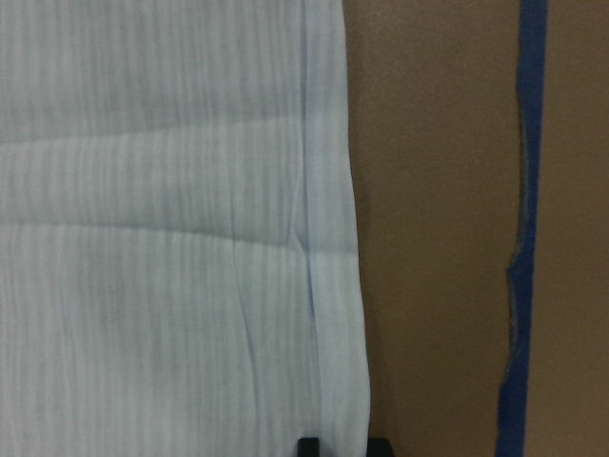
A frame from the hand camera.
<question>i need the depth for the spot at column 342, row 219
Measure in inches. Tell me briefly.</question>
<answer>About 5.9 inches from the camera.</answer>
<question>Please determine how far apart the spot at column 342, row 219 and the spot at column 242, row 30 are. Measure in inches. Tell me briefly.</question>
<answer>Close to 2.9 inches.</answer>
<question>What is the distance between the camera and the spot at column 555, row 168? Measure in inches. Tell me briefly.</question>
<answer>About 6.1 inches.</answer>
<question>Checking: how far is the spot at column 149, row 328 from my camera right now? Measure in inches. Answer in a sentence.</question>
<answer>The camera is 5.8 inches from the spot at column 149, row 328.</answer>
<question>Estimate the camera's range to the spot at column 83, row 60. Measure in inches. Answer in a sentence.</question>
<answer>The spot at column 83, row 60 sits about 5.9 inches away.</answer>
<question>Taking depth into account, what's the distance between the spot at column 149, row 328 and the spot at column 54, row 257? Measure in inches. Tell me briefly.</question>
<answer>Roughly 1.6 inches in a straight line.</answer>
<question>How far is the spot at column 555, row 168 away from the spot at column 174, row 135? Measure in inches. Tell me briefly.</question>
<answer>Straight line: 5.2 inches.</answer>
